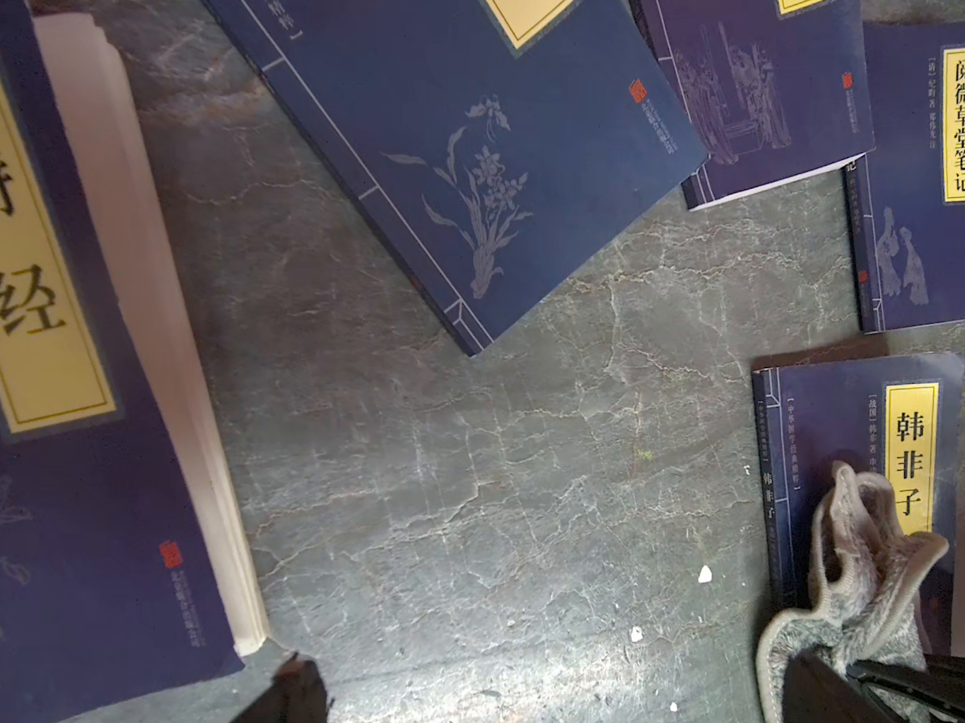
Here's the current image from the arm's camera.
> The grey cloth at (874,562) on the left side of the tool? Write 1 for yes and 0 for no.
0
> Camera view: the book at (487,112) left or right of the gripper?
left
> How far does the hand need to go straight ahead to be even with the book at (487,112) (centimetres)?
16.2
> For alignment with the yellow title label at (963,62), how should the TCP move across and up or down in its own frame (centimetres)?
27.6 right, then 14.0 up
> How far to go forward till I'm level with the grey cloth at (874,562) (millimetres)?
124
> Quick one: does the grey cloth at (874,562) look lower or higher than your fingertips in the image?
higher
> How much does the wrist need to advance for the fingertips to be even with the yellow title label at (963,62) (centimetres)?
32.3
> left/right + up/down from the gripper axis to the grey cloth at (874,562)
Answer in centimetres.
16.5 right, then 8.9 down
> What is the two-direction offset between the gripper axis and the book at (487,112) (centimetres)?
2.7 left, then 10.2 up
